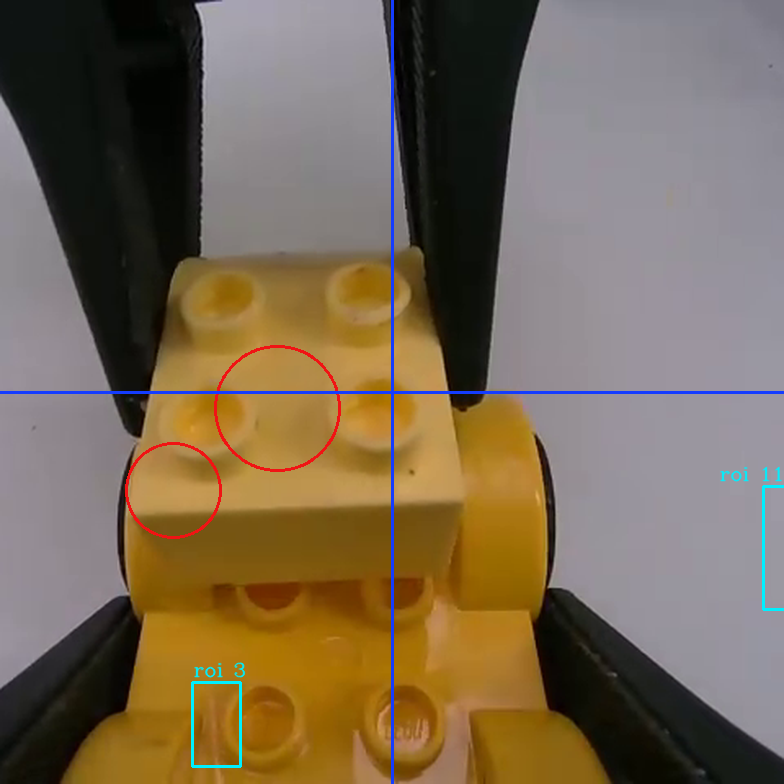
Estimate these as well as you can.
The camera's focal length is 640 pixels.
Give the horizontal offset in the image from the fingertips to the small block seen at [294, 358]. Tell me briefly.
Maybe 0.2 in left.
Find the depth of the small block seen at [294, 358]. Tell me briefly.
2.7 in from the camera.
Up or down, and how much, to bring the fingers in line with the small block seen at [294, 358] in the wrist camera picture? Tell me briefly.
About 1.8 in up.
